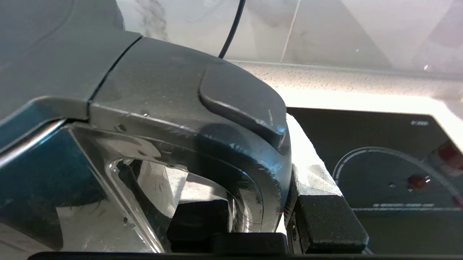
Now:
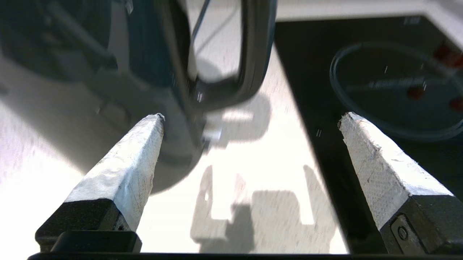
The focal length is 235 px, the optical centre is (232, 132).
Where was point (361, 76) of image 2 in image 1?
[364, 187]
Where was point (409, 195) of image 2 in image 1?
on the gripper
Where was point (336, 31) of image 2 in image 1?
[340, 125]
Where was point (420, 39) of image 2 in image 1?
[426, 144]
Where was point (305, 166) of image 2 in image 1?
out of view
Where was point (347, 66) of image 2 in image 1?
[350, 173]
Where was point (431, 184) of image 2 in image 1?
on the gripper
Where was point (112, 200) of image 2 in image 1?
on the gripper
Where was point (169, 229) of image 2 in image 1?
out of view
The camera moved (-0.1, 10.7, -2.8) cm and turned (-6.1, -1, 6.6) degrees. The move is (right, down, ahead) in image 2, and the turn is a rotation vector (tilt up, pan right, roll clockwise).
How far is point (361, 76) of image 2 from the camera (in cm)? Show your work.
In image 1: (364, 187)
Lens distortion: small
Without the rotation = (364, 187) rotated by (6.1, 1, -6.6) degrees = (371, 146)
Parallax in y = 146 - 76 = 70 px
Pixels from centre = 146 - 132 = 14 px
Depth = (focal length * move down - pixels from centre * move ahead) / parallax = (235 * 10.7 - 14 * (-2.8)) / 70 = (2514.5 - (-39.2)) / 70 = 2553.7 / 70 = 36.5 cm
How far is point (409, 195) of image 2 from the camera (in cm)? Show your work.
In image 1: it moves with the camera, so can't triangulate
Estimated depth: about 7.0 cm
